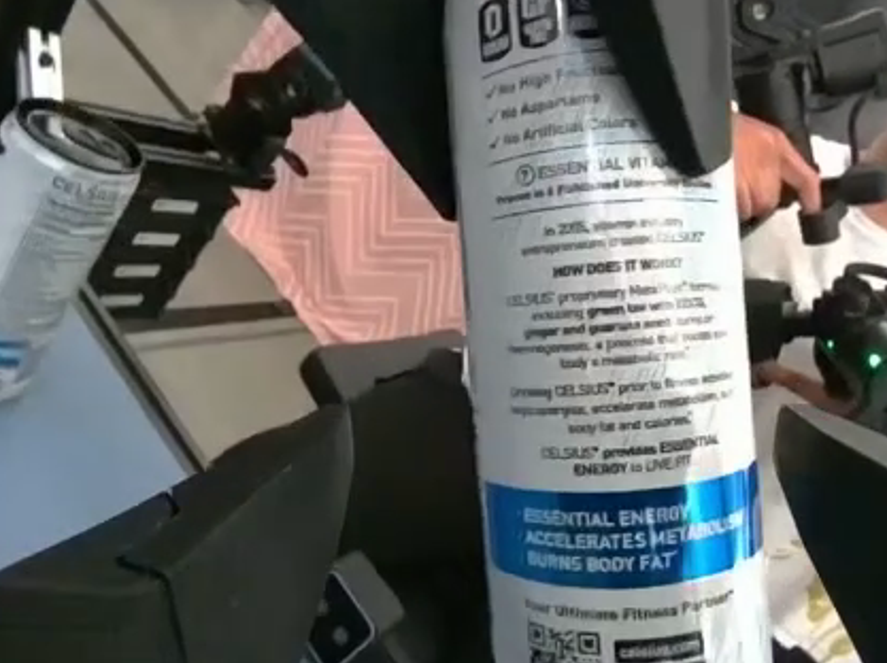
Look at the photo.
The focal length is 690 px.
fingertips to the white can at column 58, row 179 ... 12.3 inches
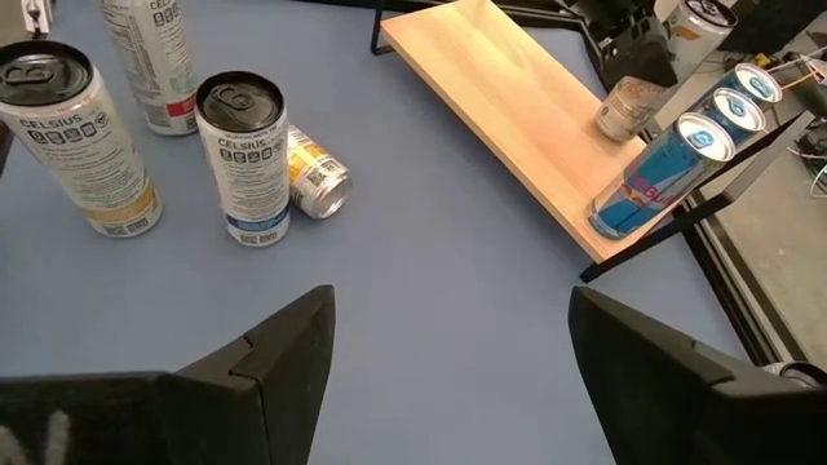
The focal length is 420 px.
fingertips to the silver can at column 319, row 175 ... 11.4 inches
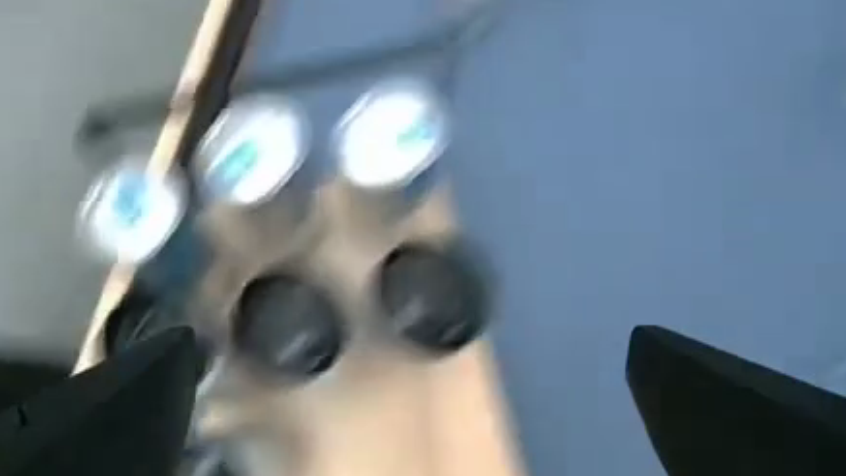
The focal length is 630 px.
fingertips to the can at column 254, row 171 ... 9.7 inches
